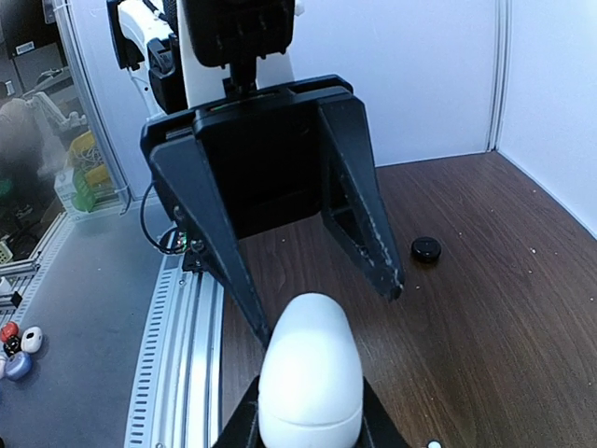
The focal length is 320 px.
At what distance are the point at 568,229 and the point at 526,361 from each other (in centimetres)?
33.5

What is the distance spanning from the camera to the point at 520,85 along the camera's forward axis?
61.2cm

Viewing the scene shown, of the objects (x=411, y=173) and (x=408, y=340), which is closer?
(x=408, y=340)

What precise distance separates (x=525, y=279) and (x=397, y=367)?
258mm

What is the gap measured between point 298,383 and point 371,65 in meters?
0.710

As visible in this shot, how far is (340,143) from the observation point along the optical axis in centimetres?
11.7

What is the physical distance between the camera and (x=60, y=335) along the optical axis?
0.419 meters

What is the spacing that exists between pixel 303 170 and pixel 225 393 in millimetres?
321

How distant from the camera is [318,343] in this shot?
8.1 centimetres

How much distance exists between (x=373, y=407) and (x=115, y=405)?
420mm

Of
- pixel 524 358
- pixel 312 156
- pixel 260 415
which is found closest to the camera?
pixel 260 415

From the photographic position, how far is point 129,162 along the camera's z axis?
2.282ft

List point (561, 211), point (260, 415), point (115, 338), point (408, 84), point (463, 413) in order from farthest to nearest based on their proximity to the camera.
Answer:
point (408, 84)
point (561, 211)
point (115, 338)
point (463, 413)
point (260, 415)

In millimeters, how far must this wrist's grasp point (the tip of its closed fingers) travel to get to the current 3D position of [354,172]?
77

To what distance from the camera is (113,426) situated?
300 mm

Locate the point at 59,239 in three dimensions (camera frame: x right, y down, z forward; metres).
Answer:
(-0.642, 0.046, 0.662)

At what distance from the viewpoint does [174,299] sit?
47.6 centimetres

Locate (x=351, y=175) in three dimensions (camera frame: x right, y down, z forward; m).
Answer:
(0.017, -0.017, 0.111)

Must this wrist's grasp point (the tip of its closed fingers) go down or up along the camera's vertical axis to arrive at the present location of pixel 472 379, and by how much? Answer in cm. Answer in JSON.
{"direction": "down", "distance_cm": 13.5}

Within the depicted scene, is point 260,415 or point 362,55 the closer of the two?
point 260,415

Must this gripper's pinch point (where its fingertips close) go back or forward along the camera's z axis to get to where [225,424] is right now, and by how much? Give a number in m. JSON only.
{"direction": "back", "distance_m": 0.028}

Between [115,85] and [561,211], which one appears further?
[115,85]

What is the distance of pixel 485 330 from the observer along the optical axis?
14.13 inches

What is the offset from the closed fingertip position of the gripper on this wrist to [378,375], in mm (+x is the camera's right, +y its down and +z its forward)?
(88, 129, 250)

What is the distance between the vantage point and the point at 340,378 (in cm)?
7.2

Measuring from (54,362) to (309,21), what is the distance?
0.800m

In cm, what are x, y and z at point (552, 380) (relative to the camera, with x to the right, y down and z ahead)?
(31.4, 19.9, 27.6)
